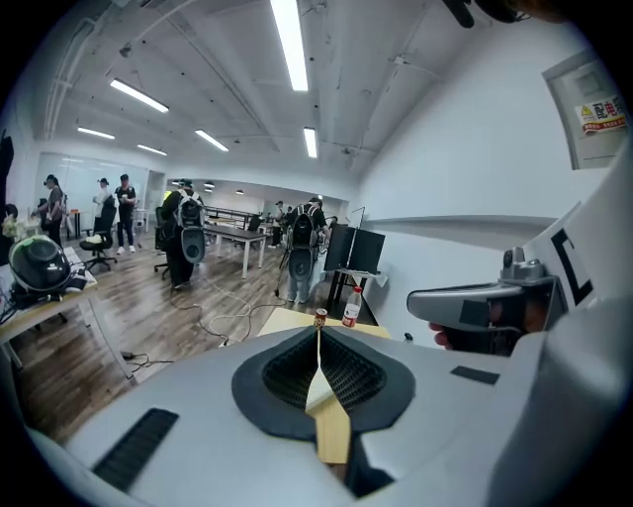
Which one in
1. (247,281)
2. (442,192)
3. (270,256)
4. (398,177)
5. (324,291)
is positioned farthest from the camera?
(270,256)

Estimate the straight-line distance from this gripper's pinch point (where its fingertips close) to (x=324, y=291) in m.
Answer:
2.701

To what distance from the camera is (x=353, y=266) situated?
1712mm

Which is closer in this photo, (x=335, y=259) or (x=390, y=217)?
(x=335, y=259)

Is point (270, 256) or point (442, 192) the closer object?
point (442, 192)

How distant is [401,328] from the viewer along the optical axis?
135.7cm

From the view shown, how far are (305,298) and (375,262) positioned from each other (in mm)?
1149

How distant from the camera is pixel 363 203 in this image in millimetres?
3469

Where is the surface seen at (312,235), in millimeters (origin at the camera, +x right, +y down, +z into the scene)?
(-63, -207, 1849)

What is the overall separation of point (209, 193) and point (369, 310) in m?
6.648

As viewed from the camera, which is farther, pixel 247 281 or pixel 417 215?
pixel 247 281

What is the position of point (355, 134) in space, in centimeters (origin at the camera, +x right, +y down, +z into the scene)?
(82.7, -253.6, 268.4)

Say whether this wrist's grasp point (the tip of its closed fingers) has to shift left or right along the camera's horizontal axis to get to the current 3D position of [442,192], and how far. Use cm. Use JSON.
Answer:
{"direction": "right", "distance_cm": 100.5}

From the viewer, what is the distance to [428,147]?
3.704 feet

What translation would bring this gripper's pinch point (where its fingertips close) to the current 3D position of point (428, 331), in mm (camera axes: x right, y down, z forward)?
(918, 607, 875)

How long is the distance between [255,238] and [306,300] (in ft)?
4.594

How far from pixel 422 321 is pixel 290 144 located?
5.035 m

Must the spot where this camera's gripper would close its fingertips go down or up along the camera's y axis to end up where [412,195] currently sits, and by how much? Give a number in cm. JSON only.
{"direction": "up", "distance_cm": 66.4}

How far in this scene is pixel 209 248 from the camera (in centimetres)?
366.9

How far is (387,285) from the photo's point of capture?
189.8cm

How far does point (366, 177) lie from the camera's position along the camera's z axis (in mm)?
3580

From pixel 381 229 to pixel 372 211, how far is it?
45.8 centimetres

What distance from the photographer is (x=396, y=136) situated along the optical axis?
194.1 centimetres

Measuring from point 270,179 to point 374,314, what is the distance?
15.878 ft

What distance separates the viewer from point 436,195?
3.370ft

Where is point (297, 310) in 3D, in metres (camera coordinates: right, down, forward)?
(-0.272, 0.804, 1.956)

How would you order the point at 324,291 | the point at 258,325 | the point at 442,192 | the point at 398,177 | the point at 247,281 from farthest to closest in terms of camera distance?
the point at 324,291 → the point at 247,281 → the point at 398,177 → the point at 258,325 → the point at 442,192
